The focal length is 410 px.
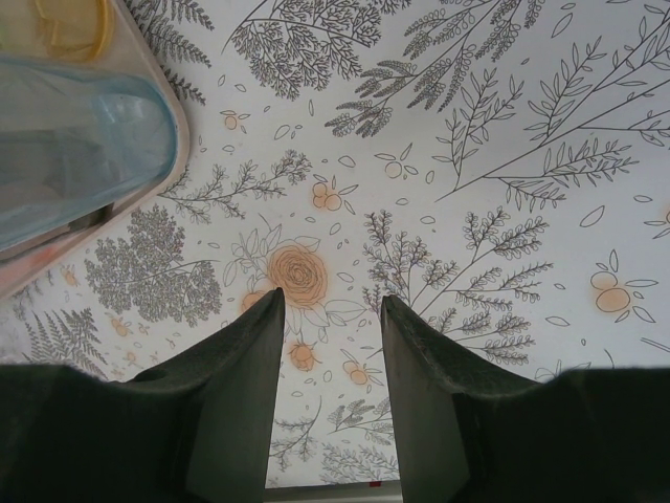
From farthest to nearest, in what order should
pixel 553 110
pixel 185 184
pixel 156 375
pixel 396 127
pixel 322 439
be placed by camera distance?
pixel 322 439
pixel 185 184
pixel 396 127
pixel 553 110
pixel 156 375

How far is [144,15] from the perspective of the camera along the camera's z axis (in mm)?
222

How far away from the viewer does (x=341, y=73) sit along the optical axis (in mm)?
192

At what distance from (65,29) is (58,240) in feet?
0.505

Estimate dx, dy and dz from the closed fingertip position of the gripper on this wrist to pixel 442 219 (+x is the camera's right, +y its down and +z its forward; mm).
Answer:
(52, -34, 47)

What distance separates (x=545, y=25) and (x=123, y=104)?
0.651 ft

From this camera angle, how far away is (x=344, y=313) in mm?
237

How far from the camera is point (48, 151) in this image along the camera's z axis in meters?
0.176

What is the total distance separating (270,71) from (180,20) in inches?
2.33

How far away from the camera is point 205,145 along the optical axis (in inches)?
9.31

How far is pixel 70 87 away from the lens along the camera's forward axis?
18.4 centimetres

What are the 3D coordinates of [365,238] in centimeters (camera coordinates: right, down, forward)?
(1.5, -0.6, 21.6)

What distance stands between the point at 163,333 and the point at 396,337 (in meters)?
0.250

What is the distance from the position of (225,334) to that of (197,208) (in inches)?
6.64

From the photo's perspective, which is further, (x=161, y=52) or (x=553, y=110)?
(x=161, y=52)

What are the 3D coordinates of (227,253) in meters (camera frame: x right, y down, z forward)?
(-0.068, 0.002, 0.256)

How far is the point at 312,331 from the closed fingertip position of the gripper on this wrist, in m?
0.107

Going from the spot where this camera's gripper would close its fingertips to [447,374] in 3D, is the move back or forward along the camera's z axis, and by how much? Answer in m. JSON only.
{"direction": "back", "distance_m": 0.072}

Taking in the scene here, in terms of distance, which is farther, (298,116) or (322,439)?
(322,439)

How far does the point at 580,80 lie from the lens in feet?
0.516

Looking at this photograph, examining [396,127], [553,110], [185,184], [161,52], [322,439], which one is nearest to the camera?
[553,110]

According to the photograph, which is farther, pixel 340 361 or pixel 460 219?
pixel 340 361

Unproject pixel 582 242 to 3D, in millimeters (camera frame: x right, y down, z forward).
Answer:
(106, -3, 176)

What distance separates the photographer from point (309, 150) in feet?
0.693

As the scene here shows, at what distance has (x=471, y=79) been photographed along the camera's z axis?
0.563 feet

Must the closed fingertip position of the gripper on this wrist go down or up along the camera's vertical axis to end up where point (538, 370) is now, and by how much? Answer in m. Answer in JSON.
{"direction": "down", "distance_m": 0.041}
